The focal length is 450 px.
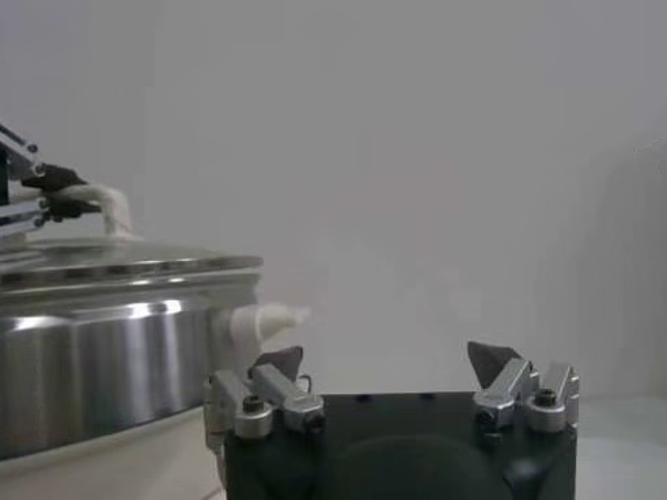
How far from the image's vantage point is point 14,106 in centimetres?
60.5

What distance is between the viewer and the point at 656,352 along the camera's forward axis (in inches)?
22.11

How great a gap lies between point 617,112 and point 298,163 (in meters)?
0.44

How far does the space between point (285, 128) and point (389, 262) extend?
8.77 inches

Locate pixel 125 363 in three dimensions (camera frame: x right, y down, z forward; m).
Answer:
(-0.101, 0.055, 0.226)

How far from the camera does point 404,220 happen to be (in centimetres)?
58.8

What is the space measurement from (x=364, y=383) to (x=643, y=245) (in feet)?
1.38

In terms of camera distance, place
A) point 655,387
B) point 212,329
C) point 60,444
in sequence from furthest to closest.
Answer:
point 655,387 > point 212,329 > point 60,444

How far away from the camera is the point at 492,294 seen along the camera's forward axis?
22.74 inches

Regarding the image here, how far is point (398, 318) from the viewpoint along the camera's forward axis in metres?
0.58

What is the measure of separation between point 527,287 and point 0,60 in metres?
0.74

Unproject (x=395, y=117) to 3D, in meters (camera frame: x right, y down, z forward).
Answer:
(0.084, -0.176, 0.592)

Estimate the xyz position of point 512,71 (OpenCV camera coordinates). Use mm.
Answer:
(241, -240, 582)

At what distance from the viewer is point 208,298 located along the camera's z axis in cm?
27.3

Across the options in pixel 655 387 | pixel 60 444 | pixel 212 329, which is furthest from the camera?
pixel 655 387

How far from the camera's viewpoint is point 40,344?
8.22 inches

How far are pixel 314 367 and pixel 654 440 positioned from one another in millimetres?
388

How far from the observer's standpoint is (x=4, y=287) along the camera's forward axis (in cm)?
20.5

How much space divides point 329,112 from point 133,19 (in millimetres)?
279

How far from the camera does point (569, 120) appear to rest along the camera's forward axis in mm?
577

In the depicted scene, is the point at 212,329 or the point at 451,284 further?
the point at 451,284

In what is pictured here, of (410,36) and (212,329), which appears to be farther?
(410,36)

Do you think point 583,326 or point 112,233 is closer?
point 112,233
